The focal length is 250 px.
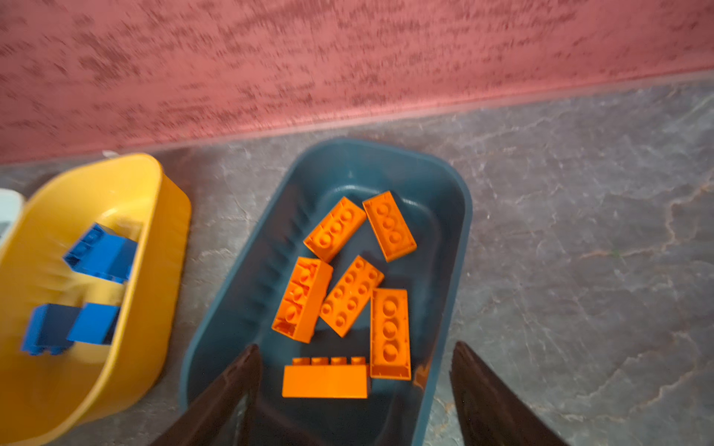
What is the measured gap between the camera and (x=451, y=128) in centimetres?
31.1

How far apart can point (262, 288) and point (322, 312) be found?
0.198ft

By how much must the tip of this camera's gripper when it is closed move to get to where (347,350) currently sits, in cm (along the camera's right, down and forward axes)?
(-0.4, 6.0, 12.7)

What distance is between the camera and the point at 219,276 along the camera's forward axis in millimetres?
275

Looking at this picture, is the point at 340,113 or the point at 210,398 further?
the point at 340,113

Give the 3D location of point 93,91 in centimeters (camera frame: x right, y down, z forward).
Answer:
(-34.7, -15.6, 33.5)

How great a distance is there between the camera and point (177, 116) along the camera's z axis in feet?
1.219

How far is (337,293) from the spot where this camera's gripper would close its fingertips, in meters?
0.141

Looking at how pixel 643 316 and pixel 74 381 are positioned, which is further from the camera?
pixel 74 381

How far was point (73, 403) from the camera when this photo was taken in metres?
0.237

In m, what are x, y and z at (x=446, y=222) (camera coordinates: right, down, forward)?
(0.089, 0.006, 0.240)

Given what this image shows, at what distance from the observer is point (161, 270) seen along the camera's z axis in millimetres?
246

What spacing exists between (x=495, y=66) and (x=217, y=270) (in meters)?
0.398

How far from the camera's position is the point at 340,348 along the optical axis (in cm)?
22.3

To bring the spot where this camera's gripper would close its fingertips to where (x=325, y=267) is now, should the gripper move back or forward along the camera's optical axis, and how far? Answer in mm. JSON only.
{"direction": "forward", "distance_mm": 137}

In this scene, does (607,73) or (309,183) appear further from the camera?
(607,73)

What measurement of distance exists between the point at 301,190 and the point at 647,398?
0.311 metres

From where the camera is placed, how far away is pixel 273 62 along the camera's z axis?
30.1 centimetres

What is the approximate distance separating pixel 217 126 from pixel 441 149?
1.094 feet

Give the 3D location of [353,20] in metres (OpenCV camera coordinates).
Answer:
(0.000, -0.192, 0.263)

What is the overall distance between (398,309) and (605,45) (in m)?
0.367

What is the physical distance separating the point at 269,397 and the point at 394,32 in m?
0.357

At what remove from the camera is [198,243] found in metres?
0.297

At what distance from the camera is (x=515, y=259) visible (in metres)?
0.234

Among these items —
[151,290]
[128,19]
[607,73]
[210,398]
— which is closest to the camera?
[210,398]

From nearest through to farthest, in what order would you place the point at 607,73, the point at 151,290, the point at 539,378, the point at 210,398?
the point at 210,398, the point at 539,378, the point at 151,290, the point at 607,73

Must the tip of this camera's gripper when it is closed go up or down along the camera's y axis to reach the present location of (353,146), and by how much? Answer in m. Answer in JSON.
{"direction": "up", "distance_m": 0.113}
